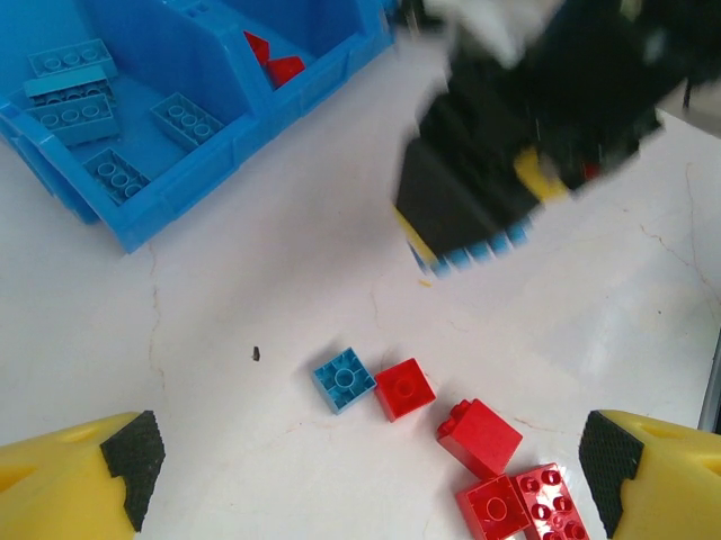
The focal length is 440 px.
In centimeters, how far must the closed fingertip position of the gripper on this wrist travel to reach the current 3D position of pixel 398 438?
22.8

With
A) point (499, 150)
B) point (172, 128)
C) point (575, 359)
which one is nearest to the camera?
point (499, 150)

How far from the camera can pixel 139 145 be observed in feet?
1.282

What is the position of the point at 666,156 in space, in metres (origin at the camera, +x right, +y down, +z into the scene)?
(0.334, -0.123, 0.480)

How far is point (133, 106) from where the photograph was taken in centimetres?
41.1

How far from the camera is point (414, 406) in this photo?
296 mm

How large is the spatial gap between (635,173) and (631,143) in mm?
326

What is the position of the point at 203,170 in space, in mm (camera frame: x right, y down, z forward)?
(-120, -75, 335)

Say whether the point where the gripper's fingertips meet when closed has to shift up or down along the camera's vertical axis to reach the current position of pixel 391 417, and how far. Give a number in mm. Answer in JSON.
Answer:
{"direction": "down", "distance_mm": 65}

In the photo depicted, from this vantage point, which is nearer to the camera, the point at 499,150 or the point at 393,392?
the point at 499,150

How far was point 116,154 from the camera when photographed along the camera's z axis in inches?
14.08

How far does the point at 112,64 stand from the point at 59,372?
11.16 inches

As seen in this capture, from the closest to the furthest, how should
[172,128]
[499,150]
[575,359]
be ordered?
[499,150] < [575,359] < [172,128]

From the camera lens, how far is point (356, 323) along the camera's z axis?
0.342m

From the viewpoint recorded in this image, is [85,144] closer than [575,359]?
No

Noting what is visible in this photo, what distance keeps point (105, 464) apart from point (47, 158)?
9.84 inches

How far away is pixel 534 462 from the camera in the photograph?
30.8 cm

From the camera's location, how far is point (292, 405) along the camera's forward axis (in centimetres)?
30.7

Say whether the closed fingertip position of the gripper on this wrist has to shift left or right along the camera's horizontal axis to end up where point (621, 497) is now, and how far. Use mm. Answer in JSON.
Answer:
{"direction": "right", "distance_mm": 46}

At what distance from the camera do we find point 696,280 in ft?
1.324

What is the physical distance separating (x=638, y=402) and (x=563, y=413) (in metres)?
0.065

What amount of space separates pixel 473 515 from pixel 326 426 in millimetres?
108

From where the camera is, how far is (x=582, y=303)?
37.6 centimetres

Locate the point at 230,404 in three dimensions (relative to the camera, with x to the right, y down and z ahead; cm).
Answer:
(-8.9, 9.2, 30.2)

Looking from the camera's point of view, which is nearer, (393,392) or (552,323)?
(393,392)

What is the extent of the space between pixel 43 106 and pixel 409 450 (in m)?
0.403

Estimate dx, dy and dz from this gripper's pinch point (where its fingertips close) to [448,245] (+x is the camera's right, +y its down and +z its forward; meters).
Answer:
(0.036, -0.045, 0.098)
